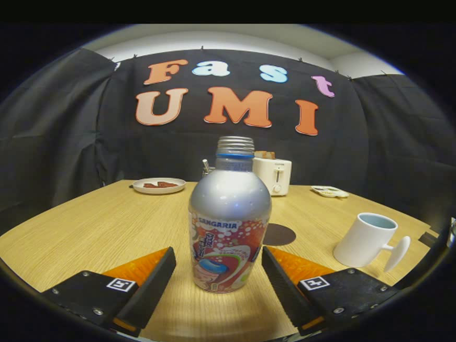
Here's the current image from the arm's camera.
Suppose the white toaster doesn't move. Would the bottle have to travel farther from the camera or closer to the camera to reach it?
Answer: farther
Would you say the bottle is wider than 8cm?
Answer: no
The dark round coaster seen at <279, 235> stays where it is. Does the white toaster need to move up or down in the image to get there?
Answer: down
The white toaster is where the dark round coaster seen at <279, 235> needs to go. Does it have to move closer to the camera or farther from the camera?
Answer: farther
